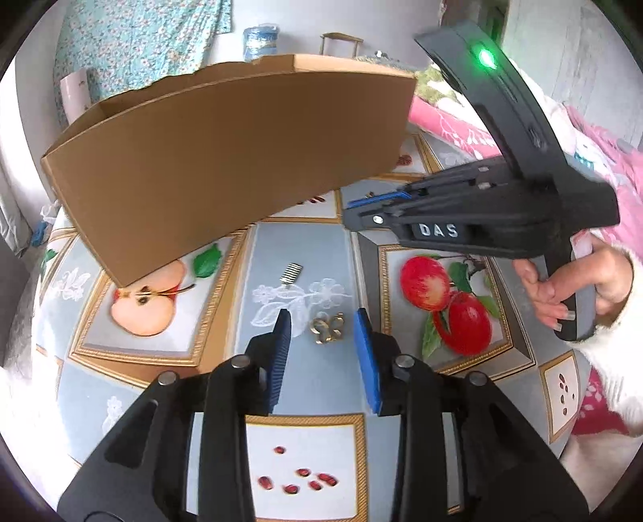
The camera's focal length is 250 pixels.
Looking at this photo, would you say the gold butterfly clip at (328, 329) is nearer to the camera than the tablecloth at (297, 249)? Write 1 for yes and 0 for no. 1
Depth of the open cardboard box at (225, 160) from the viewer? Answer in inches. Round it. around 6 inches
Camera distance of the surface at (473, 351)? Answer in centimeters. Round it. around 14 centimeters
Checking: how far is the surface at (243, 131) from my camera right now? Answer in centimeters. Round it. around 14 centimeters
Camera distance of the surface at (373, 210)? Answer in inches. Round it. around 6 inches
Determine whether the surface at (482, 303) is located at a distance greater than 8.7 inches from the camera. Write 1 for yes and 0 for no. 0
